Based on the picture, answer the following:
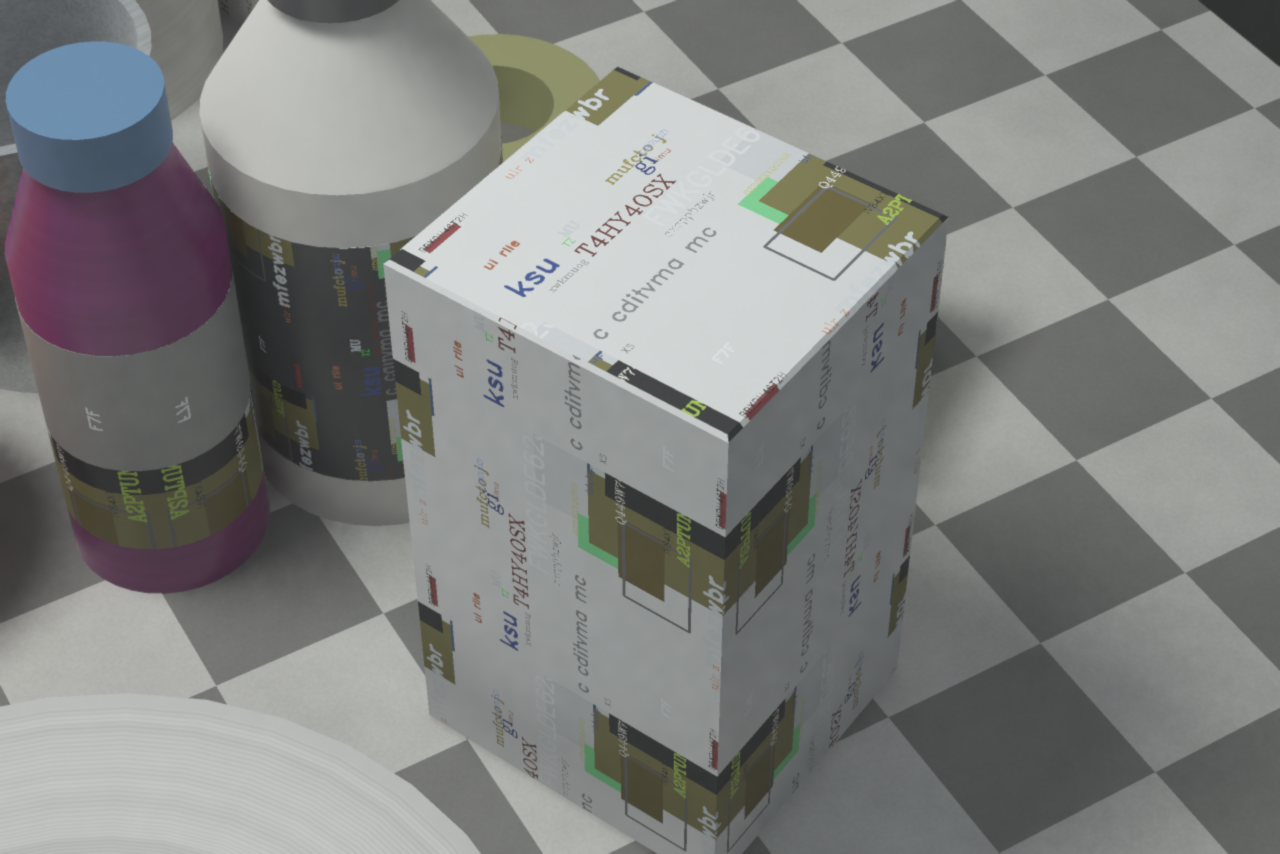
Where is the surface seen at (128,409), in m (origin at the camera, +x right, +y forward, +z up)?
(-0.104, 0.514, 0.004)

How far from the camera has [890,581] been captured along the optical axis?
51.0cm

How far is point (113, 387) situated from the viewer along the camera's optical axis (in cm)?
51.0

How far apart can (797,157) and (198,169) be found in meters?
0.245

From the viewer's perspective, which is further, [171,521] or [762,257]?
[171,521]

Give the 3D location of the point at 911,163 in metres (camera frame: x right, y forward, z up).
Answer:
(0.071, 0.657, 0.069)

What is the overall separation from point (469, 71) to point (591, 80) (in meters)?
0.141

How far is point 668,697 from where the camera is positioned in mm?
469

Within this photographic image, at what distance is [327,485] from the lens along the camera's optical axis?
0.563 meters

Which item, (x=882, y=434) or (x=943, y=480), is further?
(x=943, y=480)

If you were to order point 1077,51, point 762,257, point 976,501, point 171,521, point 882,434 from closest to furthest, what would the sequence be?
point 762,257 < point 882,434 < point 171,521 < point 976,501 < point 1077,51

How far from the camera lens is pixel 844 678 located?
0.513 metres

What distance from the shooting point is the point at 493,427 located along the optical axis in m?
0.450

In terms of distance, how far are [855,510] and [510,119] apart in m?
0.229

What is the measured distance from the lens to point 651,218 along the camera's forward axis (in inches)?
17.58

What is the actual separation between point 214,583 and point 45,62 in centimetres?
12.8

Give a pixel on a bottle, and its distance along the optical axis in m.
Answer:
[132, 325], 0.498 m

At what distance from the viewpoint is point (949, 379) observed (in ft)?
1.975
